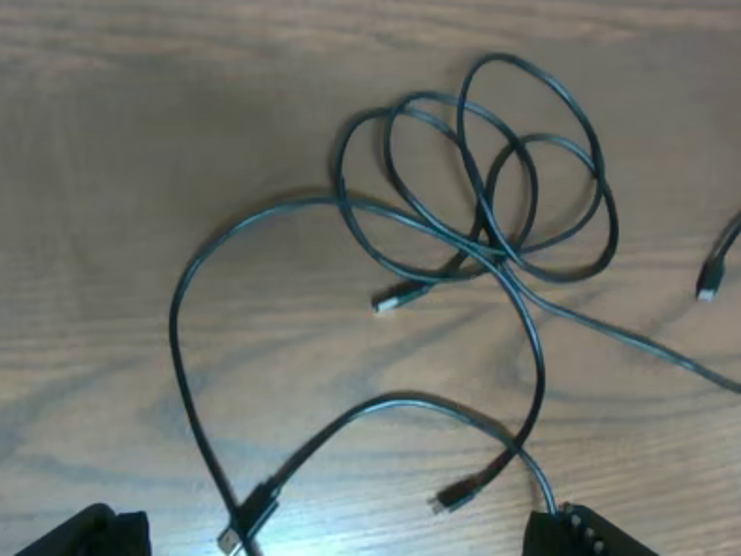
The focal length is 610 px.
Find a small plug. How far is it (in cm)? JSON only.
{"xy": [256, 509], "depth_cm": 34.6}
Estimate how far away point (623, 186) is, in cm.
42.2
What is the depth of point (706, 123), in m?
0.44
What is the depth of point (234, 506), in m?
0.34
